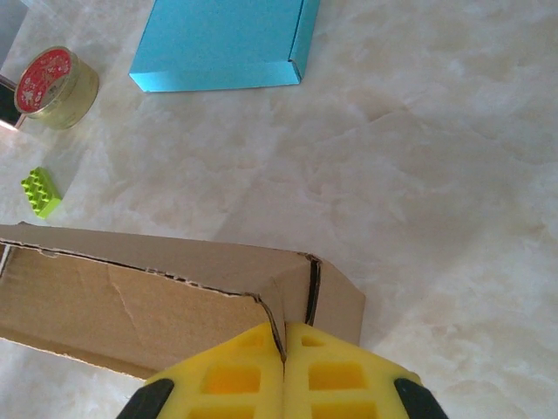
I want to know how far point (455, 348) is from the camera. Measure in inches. About 8.6 in
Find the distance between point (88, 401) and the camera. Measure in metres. About 0.303 m
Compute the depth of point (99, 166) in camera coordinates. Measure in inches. About 15.5 in
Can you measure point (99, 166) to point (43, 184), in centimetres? About 7.7 cm
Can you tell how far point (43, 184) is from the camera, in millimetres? About 403 mm
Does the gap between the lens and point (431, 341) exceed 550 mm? No
